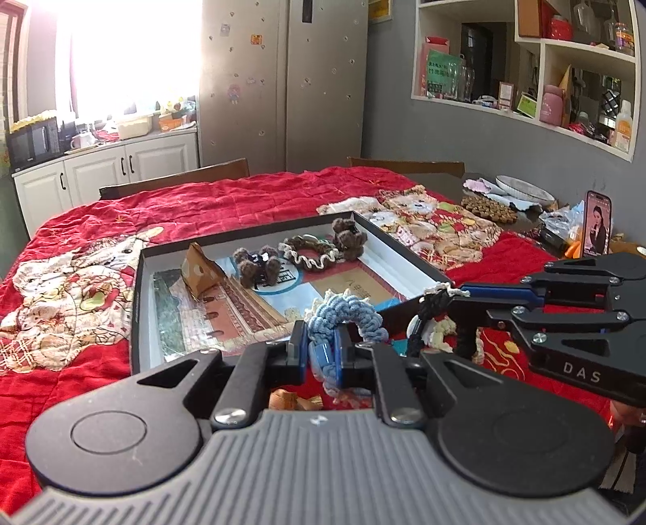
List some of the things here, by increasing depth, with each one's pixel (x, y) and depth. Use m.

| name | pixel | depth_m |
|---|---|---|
| black-framed tray | [168, 324] | 0.277 |
| dark brown scrunchie | [348, 240] | 0.383 |
| brown and white scrunchie | [329, 255] | 0.386 |
| pink jar | [552, 108] | 0.669 |
| white bowl | [517, 188] | 0.790 |
| wooden chair | [238, 169] | 0.845 |
| wooden chair | [456, 169] | 1.024 |
| metal refrigerator | [282, 82] | 1.337 |

